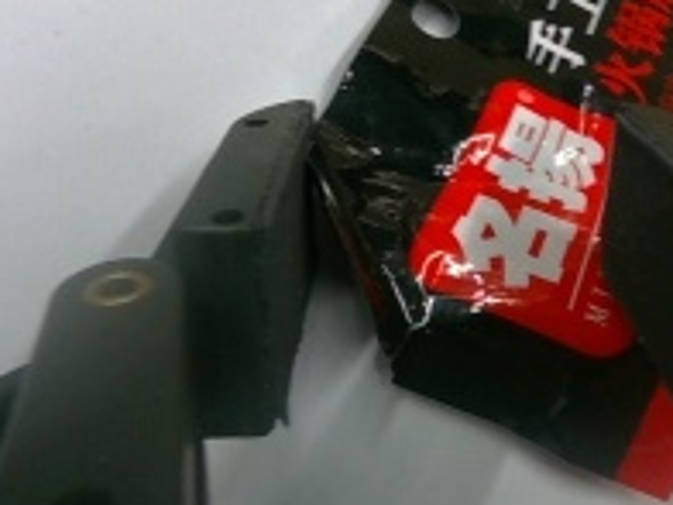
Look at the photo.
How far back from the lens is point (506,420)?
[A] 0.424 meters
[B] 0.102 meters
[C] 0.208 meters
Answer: B
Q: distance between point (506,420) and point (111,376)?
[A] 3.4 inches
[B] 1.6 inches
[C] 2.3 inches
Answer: C
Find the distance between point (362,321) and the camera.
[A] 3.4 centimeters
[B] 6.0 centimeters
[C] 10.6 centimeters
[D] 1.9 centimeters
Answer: C
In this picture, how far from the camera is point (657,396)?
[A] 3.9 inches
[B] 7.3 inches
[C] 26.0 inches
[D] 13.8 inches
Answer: A
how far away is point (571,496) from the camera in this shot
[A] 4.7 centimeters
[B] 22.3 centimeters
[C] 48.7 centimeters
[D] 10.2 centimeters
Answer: D
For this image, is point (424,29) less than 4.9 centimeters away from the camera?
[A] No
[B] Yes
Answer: A
